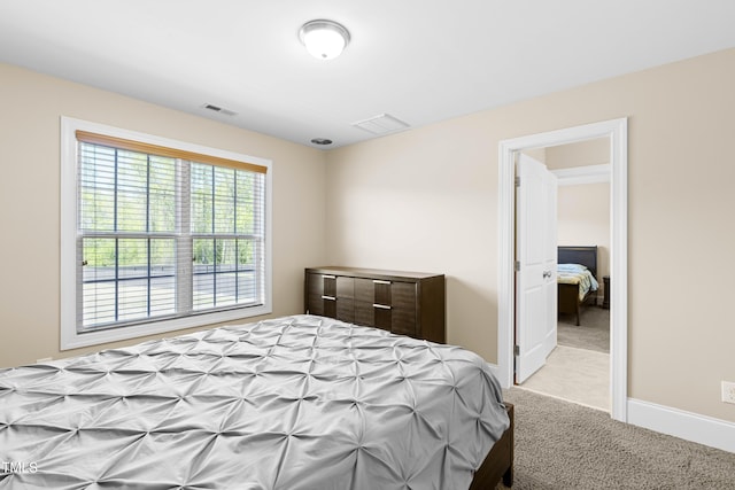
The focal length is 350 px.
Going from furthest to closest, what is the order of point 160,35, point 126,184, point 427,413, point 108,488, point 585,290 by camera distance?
point 585,290 → point 126,184 → point 160,35 → point 427,413 → point 108,488

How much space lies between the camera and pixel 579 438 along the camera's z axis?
2.31 m

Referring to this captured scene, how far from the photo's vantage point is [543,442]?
2.26m

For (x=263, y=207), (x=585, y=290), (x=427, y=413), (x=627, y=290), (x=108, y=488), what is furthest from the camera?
(x=585, y=290)

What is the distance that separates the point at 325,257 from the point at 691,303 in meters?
3.58

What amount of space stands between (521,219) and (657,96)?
1.26 meters

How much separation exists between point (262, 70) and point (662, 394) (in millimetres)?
3557

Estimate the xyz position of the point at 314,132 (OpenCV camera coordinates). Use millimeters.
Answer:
(-588, -1240, 3883)

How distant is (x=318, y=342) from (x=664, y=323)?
232 cm

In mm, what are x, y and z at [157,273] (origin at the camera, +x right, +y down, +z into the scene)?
(-1912, 262, 3217)

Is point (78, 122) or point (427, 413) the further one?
point (78, 122)

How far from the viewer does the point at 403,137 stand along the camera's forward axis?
386 centimetres

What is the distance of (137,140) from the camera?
3.00m

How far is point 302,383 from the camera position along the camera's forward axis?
4.86 ft

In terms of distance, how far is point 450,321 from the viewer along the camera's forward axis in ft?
11.5

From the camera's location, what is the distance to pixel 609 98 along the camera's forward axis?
8.52 ft

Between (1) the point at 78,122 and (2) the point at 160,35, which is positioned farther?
(1) the point at 78,122

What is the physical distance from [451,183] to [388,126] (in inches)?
35.3

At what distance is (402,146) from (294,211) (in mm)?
1504

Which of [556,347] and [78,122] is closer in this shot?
[78,122]

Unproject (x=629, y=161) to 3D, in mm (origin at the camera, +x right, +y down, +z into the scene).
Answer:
(1867, -596, 2508)

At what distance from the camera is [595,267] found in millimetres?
6820

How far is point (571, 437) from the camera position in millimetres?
2318
